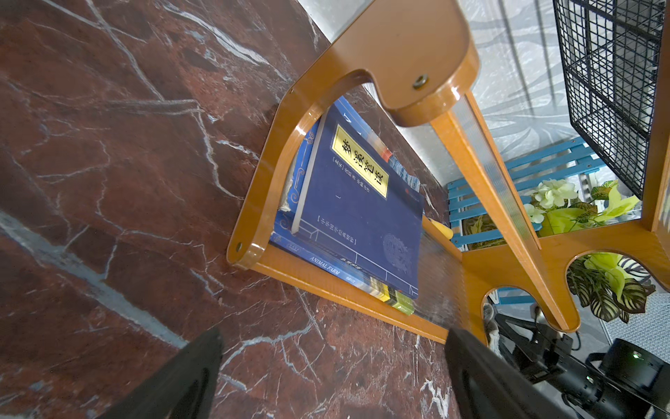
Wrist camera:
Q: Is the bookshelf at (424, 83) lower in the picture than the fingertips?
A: No.
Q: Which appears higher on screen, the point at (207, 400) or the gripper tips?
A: In the picture, the gripper tips appear higher than the point at (207, 400).
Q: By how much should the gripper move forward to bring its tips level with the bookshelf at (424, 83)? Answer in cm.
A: Roughly 4.4 centimeters ahead of the tips.
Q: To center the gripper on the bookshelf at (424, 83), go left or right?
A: Right, as far as I can tell.
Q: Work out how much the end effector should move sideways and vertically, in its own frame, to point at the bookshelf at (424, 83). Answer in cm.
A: Move the gripper 3.7 centimeters right and 8.7 centimeters up.
